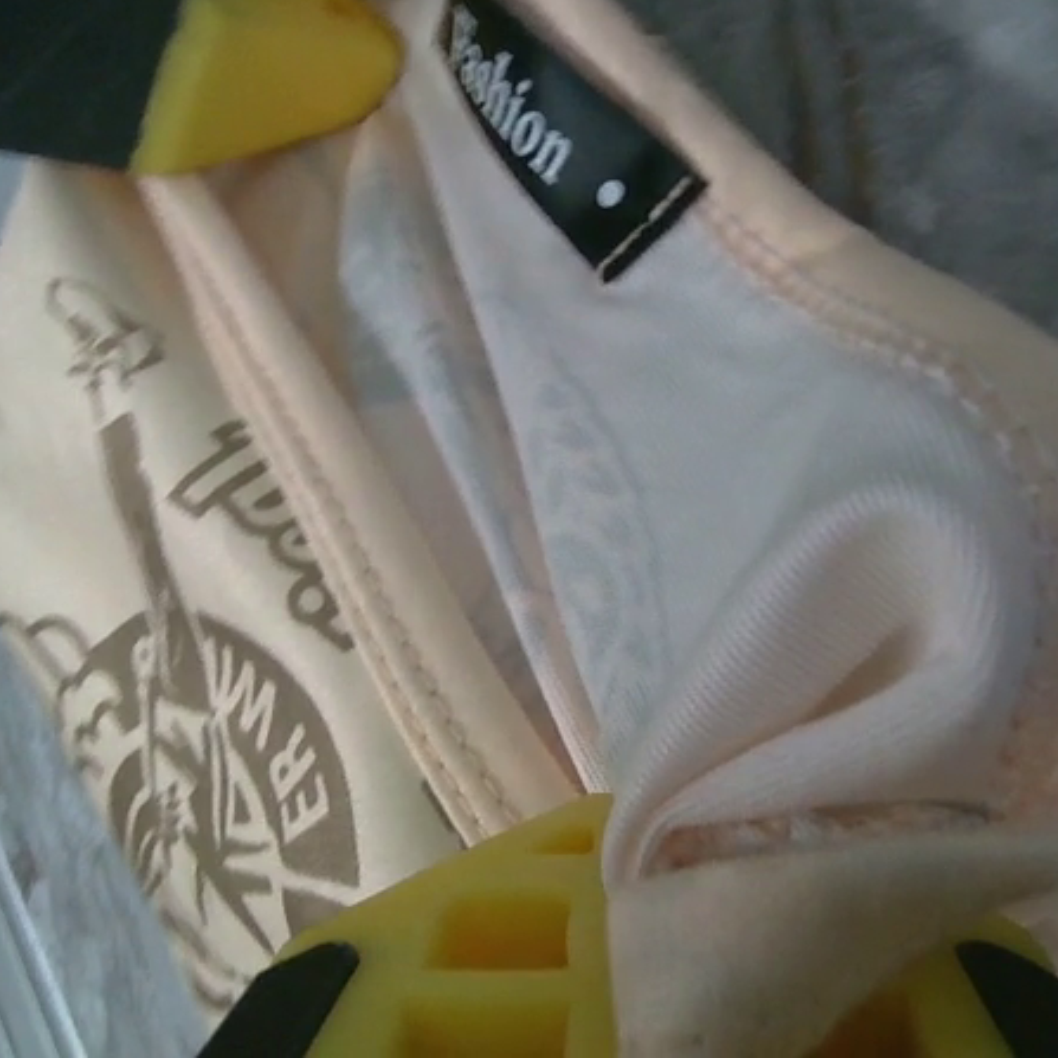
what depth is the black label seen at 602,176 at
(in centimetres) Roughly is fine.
About 10 cm
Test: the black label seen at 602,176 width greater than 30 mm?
No
